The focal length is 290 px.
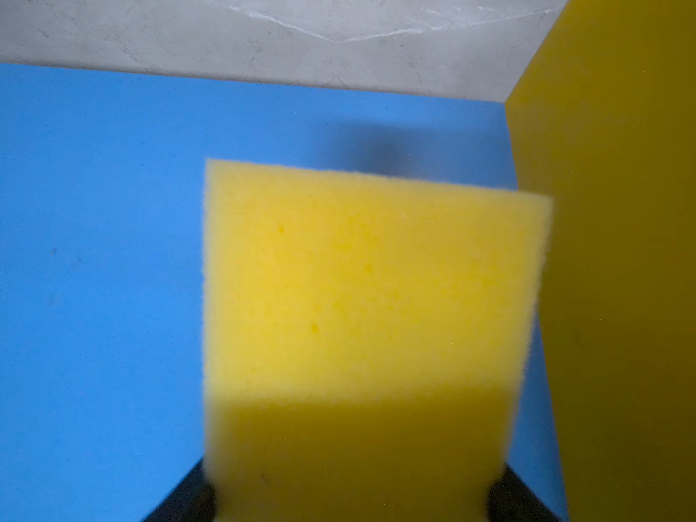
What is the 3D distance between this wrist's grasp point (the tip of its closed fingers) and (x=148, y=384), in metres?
0.08

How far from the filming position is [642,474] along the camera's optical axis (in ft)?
0.26

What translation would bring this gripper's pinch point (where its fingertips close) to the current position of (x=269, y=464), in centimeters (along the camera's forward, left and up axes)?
(-3.3, 1.7, 1.1)

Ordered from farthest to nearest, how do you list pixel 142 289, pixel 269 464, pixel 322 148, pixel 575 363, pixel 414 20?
pixel 414 20 → pixel 322 148 → pixel 142 289 → pixel 575 363 → pixel 269 464

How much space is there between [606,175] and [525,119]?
6.1cm

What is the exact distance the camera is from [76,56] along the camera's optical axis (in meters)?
0.34

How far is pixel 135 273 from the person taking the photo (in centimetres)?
12.7

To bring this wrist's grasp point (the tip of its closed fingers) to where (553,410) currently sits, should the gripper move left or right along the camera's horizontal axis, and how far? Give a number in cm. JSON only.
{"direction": "right", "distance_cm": 8.1}

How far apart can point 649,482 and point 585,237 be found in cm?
6.9

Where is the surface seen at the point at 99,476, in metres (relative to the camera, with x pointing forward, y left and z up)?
(0.105, 0.088, -0.071)

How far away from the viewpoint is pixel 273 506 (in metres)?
0.06

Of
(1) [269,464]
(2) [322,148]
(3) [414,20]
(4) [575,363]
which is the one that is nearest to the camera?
(1) [269,464]

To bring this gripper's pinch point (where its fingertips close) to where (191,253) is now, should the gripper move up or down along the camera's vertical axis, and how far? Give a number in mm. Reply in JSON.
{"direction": "up", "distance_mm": 54}

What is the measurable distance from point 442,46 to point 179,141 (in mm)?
275

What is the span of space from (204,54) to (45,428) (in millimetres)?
348

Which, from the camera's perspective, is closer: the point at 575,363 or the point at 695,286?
the point at 695,286

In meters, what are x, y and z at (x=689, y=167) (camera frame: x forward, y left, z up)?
(0.074, -0.087, 0.022)

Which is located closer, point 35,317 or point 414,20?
point 35,317

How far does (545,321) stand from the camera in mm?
122

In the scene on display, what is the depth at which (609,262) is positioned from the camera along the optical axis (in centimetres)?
9.4

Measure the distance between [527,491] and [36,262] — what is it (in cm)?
19.0

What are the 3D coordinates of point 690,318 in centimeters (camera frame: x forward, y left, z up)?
(7.1, -8.5, -1.3)

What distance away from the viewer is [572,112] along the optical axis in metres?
0.11

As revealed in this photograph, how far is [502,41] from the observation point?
0.29 m

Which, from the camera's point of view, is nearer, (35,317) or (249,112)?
(35,317)

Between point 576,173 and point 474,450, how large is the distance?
10.3 cm

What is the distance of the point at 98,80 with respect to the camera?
0.16 metres
